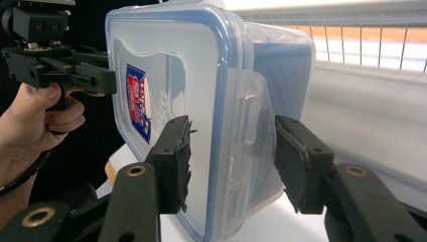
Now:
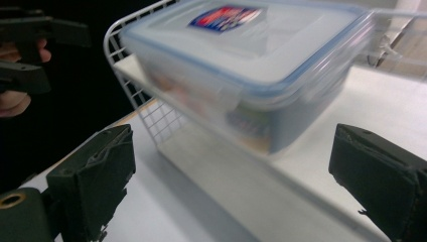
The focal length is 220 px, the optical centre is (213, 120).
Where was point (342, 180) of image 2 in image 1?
on the gripper
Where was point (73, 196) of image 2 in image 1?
on the gripper
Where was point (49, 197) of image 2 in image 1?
on the gripper
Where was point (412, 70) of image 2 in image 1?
out of view
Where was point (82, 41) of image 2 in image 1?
moved
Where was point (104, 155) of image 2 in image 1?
on the gripper
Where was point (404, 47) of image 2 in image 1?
out of view
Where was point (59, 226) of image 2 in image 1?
on the gripper
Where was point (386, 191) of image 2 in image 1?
on the gripper
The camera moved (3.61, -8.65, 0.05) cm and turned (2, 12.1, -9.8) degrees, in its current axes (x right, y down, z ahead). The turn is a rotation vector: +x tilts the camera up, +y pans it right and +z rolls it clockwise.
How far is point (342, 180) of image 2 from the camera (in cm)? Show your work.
In image 1: it moves with the camera, so can't triangulate
Depth ≈ 8.6 cm
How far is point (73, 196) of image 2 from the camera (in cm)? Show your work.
In image 1: it moves with the camera, so can't triangulate
Depth ≈ 5.9 cm
